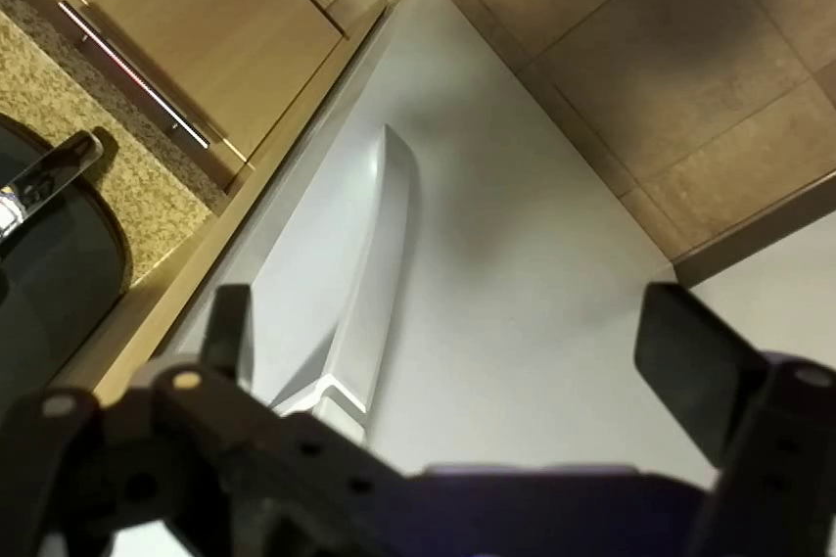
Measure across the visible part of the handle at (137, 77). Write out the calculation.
Actual size ≈ 21.2 cm
Opposite edges: (59, 2), (208, 146)
Size in pixels = √((208 − 59)² + (146 − 2)²) = 207 px
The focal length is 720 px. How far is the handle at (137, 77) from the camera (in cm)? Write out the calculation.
Depth = focal length × actual size / size in pixels = 720 × 21.2 / 207 = 73.7 cm
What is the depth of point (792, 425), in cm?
9.7
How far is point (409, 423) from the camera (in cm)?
48.2
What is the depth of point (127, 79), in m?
0.78
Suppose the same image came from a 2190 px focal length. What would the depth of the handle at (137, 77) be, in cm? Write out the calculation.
Depth = focal length × actual size / size in pixels = 2190 × 21.2 / 207 = 224.3 cm
